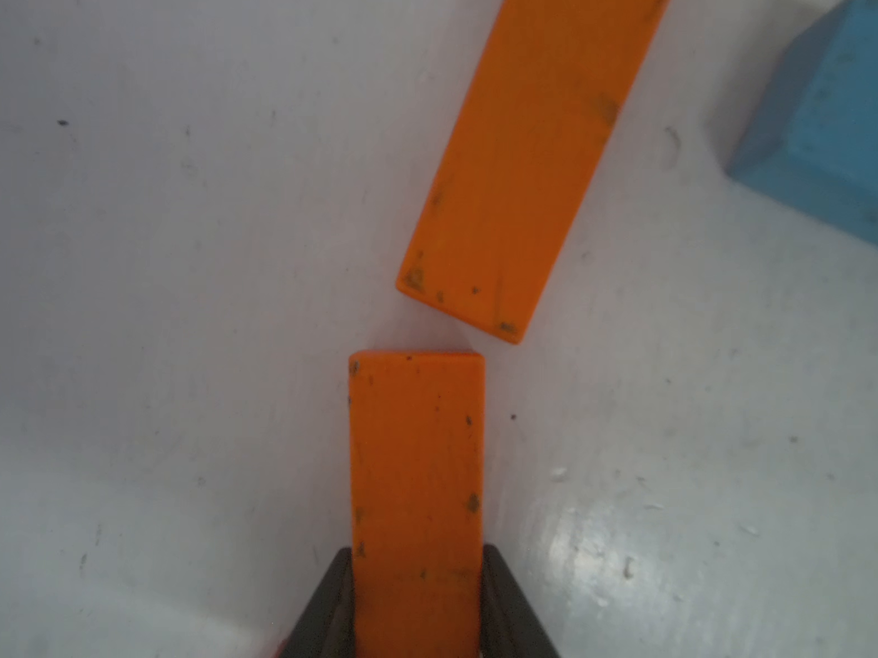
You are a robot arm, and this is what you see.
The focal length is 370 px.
- whats the distance gripper tips -> the orange block at (x=415, y=453)
Tell me briefly.
- Looks like 0.035 m.
- Compute the x-y correction (gripper frame, no approach) needed to point the gripper at the blue block at (x=827, y=123). Tell me briefly.
- Shift 0.077 m to the right and 0.092 m up.
- How far away does the blue block at (x=827, y=123) sit from the point where this was shot? Tell me briefly.
- Roughly 0.067 m from the viewpoint.
